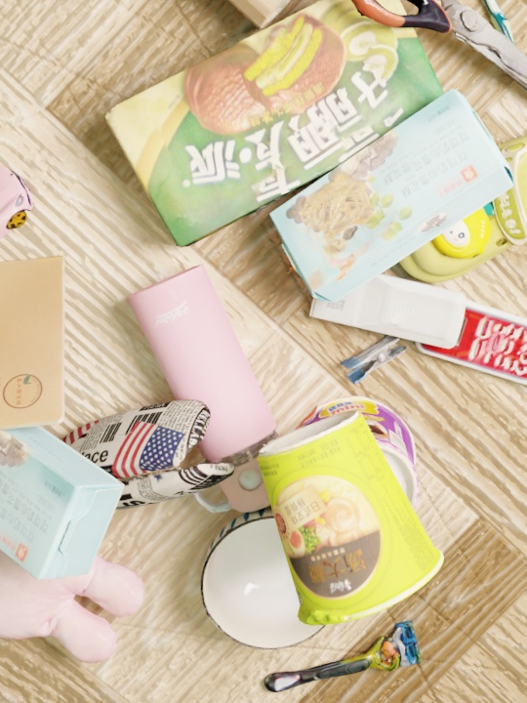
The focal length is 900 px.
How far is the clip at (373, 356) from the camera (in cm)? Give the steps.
Opposite edges: (346, 375), (402, 343)
True span parallel to the image plane ≈ 5.4 cm
Apparent span = √((402 - 346)² + (375 - 343)²) = 64 px
Depth = focal length × true span / apparent span = 900 × 5.4 / 64 = 75.9 cm
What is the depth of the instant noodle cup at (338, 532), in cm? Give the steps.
Opposite edges: (315, 421), (379, 612)
True span parallel to the image plane ≈ 14.2 cm
Apparent span = √((379 - 315)² + (612 - 421)²) = 201 px
Depth = focal length × true span / apparent span = 900 × 14.2 / 201 = 63.6 cm
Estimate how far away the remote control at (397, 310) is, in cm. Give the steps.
Opposite edges: (313, 298), (461, 334)
True span parallel to the image plane ≈ 12.6 cm
Apparent span = √((461 - 313)² + (334 - 298)²) = 152 px
Depth = focal length × true span / apparent span = 900 × 12.6 / 152 = 74.6 cm
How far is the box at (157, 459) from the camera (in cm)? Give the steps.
Opposite edges: (71, 446), (209, 410)
True span parallel to the image plane ≈ 11.1 cm
Apparent span = √((209 - 71)² + (446 - 410)²) = 143 px
Depth = focal length × true span / apparent span = 900 × 11.1 / 143 = 69.9 cm
